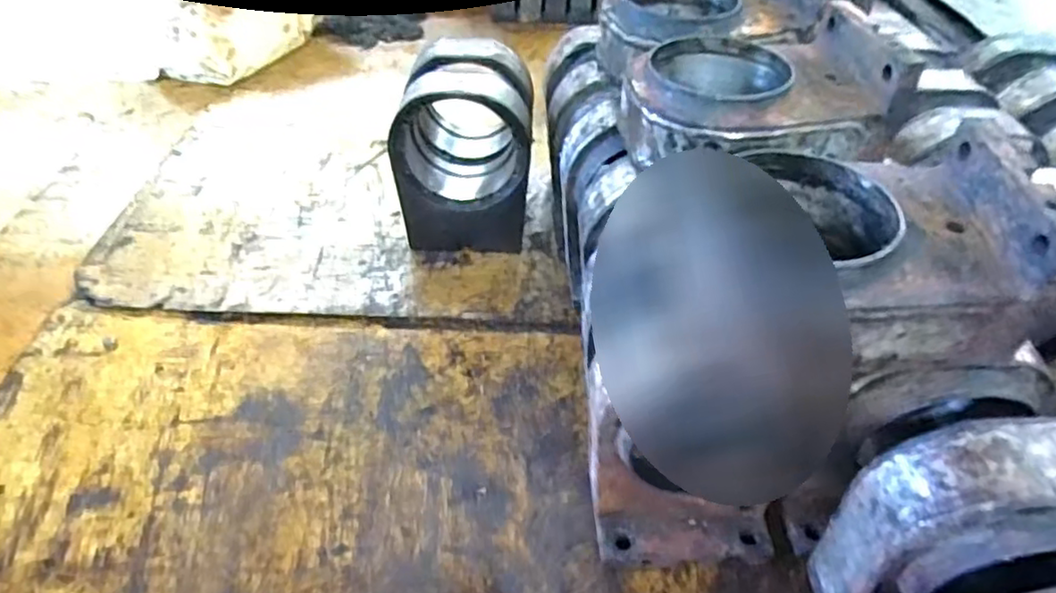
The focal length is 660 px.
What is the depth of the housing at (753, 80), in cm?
82.8
